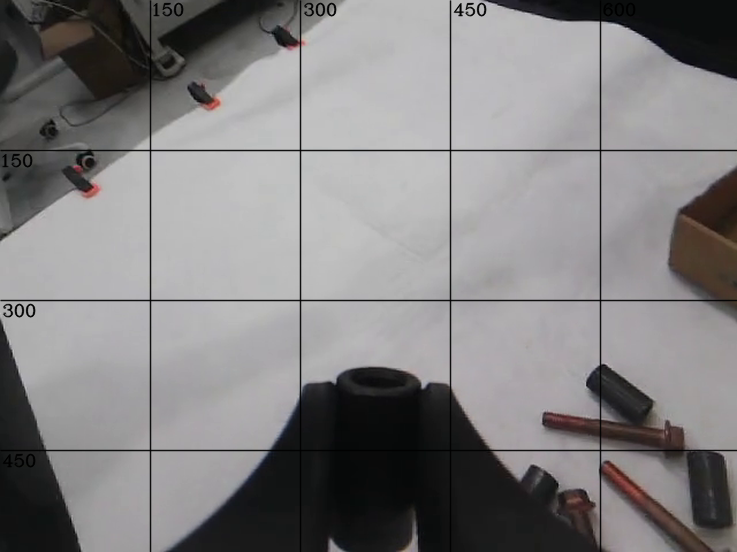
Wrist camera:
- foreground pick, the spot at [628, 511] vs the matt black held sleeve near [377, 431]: matt black held sleeve near [377, 431]
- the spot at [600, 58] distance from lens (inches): 21
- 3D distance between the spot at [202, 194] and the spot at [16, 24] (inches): 114
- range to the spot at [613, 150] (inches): 18
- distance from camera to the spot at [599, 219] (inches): 17
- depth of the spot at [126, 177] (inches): 25
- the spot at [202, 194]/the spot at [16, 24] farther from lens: spot at [16, 24]
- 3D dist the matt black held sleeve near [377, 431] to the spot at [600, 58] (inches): 20
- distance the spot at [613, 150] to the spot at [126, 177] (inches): 20
